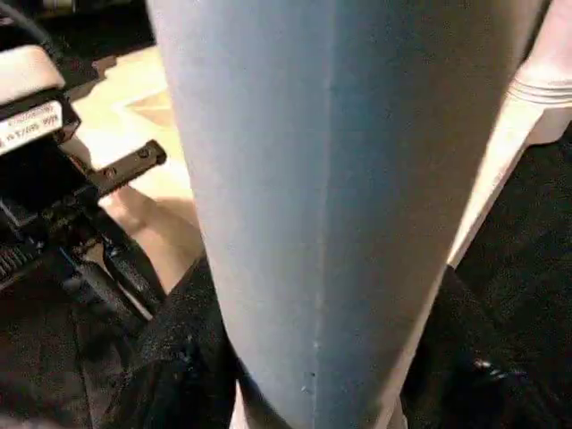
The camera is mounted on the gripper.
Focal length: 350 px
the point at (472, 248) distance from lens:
0.255 m.
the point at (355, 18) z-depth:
0.033 m.
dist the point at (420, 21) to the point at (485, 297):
0.232 m.
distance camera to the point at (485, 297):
0.223 m.
